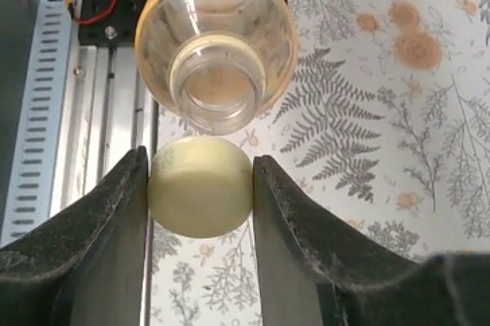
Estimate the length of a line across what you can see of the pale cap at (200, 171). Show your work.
Physical size ≈ 2.9 cm
Opposite edges: (200, 136), (200, 237)
Size in pixels = 237 - 136 = 101 px
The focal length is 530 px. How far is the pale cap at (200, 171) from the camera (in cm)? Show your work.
Depth = focal length · physical size / size in pixels = 530 · 2.9 / 101 = 15.2 cm
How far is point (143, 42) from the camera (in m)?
0.192
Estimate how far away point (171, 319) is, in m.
0.423
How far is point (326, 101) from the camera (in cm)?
50.0
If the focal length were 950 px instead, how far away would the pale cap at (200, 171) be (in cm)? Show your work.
Depth = focal length · physical size / size in pixels = 950 · 2.9 / 101 = 27.3 cm
